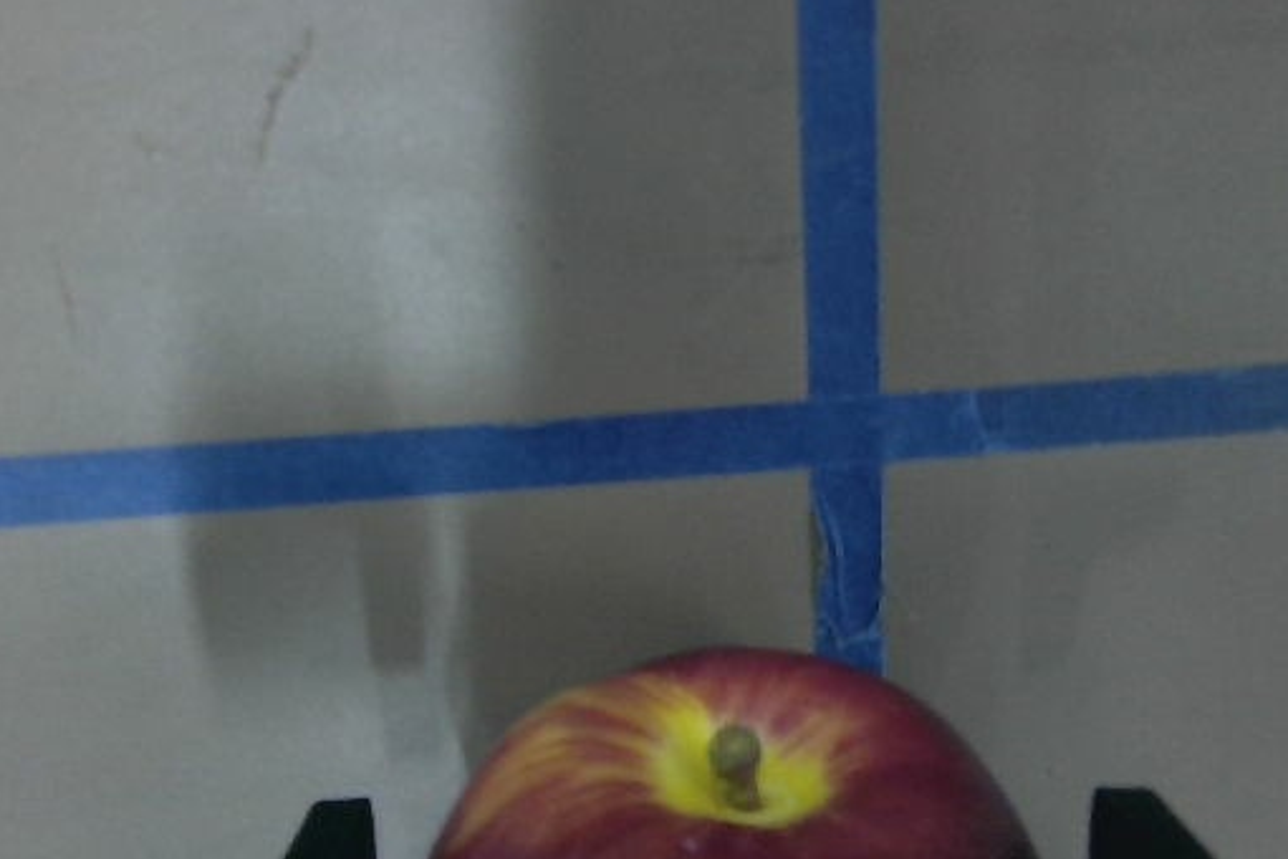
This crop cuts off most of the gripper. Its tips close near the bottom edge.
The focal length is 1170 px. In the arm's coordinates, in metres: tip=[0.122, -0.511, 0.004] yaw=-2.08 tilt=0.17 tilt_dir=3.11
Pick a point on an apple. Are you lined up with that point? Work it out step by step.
Apple: pixel (718, 822)
Where the gripper would land: (723, 818)
Offset right in the picture ≈ -0.003 m
Offset up in the picture ≈ 0.011 m
Picture right, in the arm's axes = (cos(yaw), sin(yaw)) = (cos(-2.08), sin(-2.08)) = (-0.487, -0.873)
Picture up, in the arm's axes = (-sin(yaw), cos(yaw)) = (0.873, -0.487)
Move = offset right × picture right + offset up × picture up = -0.003 × (-0.487, -0.873) + 0.011 × (0.873, -0.487) = (0.011, -0.003) m
New position = tip + move = (0.122, -0.511) + (0.011, -0.003) = (0.133, -0.514) m
Length of the move = √(0.011² + (-0.003)²) = 0.011 m
Lined up (within 0.02 m)? 0.011 < 0.02, so yes
